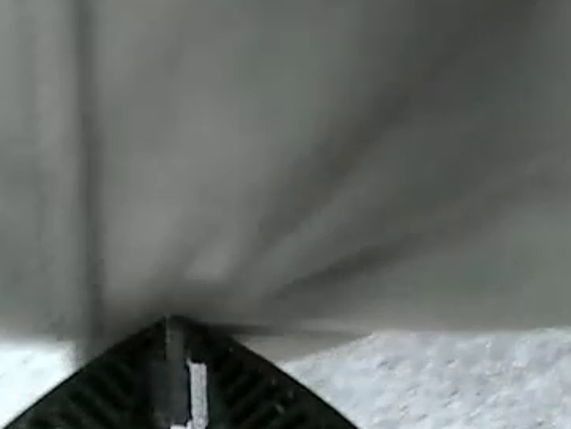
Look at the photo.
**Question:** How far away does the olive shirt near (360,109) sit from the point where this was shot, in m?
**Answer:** ~0.123 m

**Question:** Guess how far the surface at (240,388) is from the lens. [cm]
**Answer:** ~11.1 cm

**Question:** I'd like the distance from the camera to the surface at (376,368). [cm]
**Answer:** ~16.1 cm

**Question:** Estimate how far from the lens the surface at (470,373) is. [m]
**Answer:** ~0.170 m

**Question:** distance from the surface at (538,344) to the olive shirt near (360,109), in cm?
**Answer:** ~8.0 cm

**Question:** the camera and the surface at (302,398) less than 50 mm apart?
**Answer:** No

